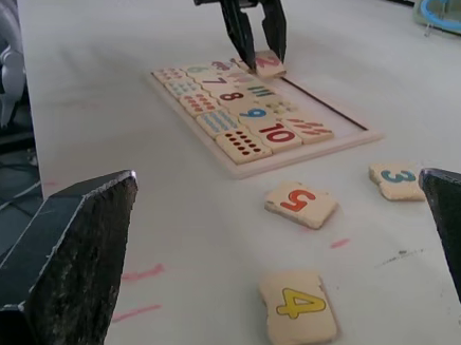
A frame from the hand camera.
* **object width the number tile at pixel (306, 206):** 4 cm
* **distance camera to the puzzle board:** 33 cm
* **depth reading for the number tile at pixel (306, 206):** 23 cm
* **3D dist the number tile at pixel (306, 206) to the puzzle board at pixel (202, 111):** 14 cm
